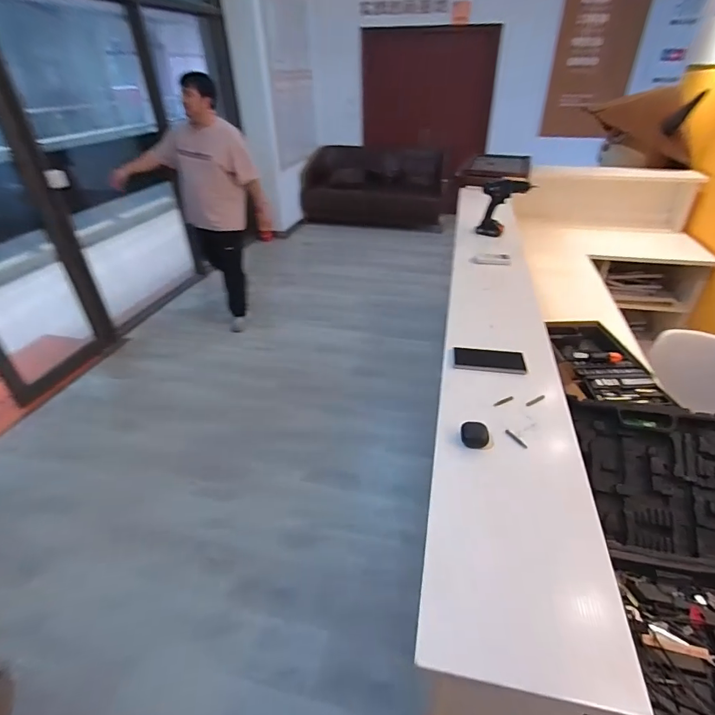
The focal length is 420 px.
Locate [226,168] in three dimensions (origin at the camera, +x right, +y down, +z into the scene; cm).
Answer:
(-81.2, -117.2, 261.2)

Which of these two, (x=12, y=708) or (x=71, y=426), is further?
(x=71, y=426)

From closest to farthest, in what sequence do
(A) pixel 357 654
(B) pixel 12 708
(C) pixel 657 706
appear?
(C) pixel 657 706, (B) pixel 12 708, (A) pixel 357 654

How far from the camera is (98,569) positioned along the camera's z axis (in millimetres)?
1514

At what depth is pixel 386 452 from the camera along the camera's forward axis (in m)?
2.034

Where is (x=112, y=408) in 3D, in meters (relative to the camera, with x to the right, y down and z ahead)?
(-1.249, 0.263, 2.173)

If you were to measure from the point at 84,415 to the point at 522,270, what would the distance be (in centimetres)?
214.6

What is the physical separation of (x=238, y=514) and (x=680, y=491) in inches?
60.09

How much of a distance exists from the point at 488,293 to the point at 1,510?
1954mm

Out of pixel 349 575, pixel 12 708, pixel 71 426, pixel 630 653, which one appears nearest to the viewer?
pixel 630 653

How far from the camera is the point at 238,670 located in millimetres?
1487

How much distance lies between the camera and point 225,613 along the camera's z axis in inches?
61.55

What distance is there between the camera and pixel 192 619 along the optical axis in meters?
1.523

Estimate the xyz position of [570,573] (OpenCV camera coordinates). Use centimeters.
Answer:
(29.4, 29.9, 56.8)

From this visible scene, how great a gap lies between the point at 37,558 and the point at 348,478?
1196 mm

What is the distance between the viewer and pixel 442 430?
2.529ft

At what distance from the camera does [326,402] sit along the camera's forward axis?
2.132m

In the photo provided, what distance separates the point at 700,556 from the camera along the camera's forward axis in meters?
0.874

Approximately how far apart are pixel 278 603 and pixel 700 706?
53.66 inches

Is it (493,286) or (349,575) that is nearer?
(493,286)

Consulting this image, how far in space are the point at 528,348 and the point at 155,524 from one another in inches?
59.49

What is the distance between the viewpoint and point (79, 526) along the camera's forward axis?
1.598m

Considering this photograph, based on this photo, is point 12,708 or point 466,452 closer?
point 466,452
